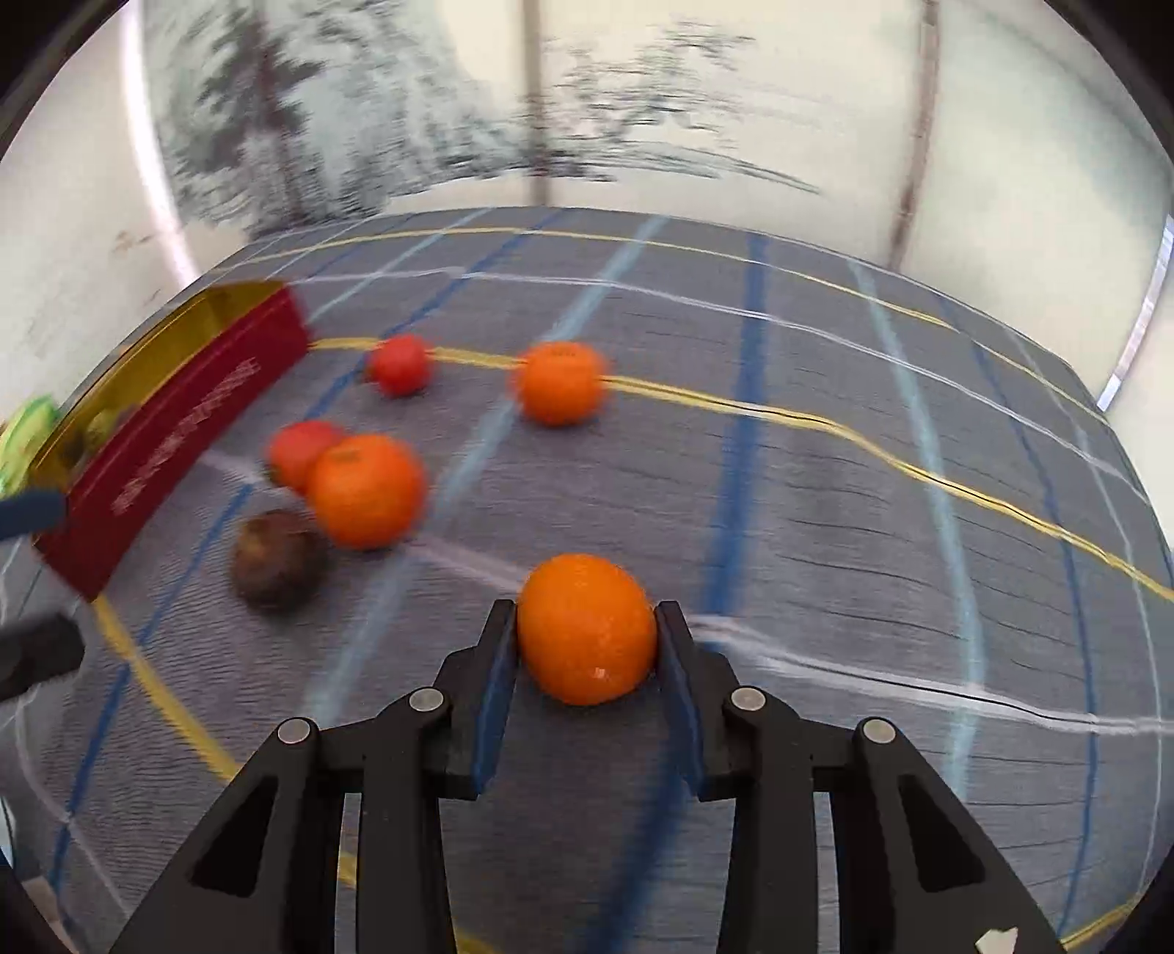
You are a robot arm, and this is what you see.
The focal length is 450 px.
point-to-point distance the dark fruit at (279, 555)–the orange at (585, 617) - 0.104 m
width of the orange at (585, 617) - 0.033 m
